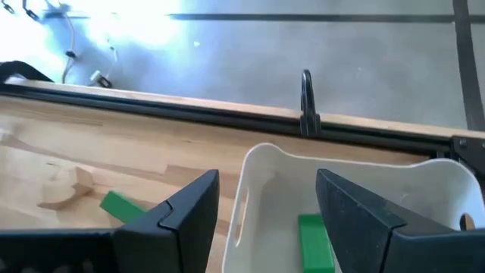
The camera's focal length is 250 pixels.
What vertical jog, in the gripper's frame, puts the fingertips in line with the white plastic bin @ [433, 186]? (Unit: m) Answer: The up/down offset of the white plastic bin @ [433, 186] from the tool axis, in the gripper's own frame, is 0.074 m down.
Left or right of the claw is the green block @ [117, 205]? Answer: With the gripper as reference, the green block @ [117, 205] sits to the left.
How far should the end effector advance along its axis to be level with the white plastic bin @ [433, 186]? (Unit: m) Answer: The along-axis distance from the fingertips to the white plastic bin @ [433, 186] works out to 0.112 m.
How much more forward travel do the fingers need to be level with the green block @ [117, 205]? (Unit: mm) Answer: Depth-wise, along the approach, the green block @ [117, 205] lies in front of the fingers by 177 mm.
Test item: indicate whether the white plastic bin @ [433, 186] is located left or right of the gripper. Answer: Aligning the TCP with the white plastic bin @ [433, 186] requires a shift to the right.
